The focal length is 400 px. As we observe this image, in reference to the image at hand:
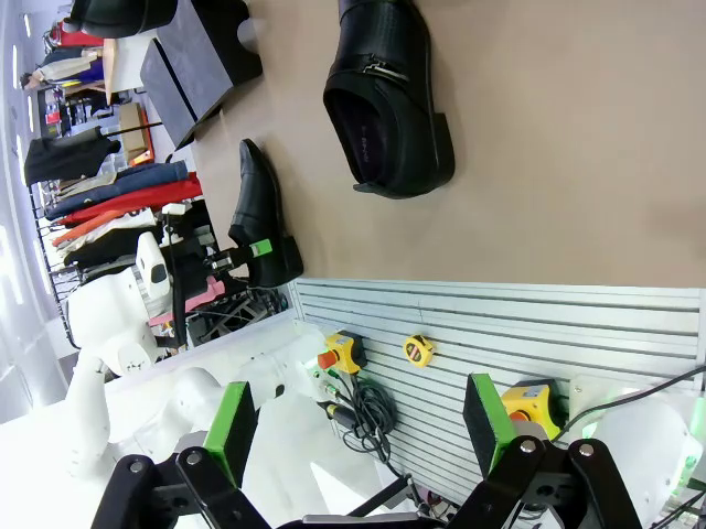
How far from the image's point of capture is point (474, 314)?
2.034 feet

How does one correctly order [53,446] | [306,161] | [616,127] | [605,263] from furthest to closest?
1. [53,446]
2. [306,161]
3. [605,263]
4. [616,127]

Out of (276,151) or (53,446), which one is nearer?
(276,151)

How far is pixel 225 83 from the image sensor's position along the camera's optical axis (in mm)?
596

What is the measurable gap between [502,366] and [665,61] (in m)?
0.509

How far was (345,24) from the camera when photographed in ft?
1.207

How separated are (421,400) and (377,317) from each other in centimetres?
20.0

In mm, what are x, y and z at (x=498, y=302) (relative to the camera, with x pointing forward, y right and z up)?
(575, 215, -45)

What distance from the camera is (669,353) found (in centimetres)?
36.9

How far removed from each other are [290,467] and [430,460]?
772mm

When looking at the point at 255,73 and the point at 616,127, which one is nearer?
the point at 616,127

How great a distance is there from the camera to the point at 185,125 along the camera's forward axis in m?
0.807

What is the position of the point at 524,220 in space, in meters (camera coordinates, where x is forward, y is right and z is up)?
(0.348, 0.158, 0.048)

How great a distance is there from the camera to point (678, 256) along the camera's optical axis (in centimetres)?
23.8

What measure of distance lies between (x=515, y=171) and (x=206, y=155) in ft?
2.738

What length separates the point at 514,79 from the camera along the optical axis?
0.993 feet

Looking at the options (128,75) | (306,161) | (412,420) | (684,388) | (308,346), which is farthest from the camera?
(128,75)

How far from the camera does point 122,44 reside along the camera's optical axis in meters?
2.576

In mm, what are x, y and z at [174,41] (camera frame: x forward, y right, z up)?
(636, -354, 455)

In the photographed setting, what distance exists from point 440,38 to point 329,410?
3.357 feet

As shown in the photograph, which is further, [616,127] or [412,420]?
[412,420]

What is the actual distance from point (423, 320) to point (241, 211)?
38.4cm

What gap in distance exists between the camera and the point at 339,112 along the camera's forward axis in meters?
0.368
